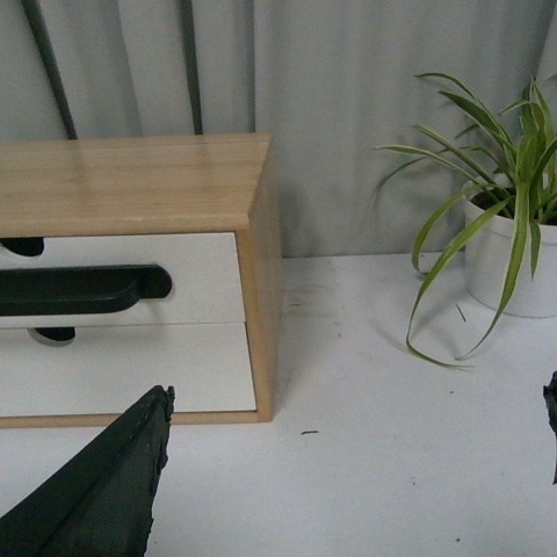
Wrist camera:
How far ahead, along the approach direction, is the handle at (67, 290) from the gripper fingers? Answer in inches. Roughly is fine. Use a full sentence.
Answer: Counting only the direction the gripper points, the handle at (67, 290) is ahead of the jaw tips by 8 inches.
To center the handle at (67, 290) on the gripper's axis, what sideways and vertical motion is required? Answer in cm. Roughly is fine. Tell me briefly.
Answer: Shift 18 centimeters left and 10 centimeters down.
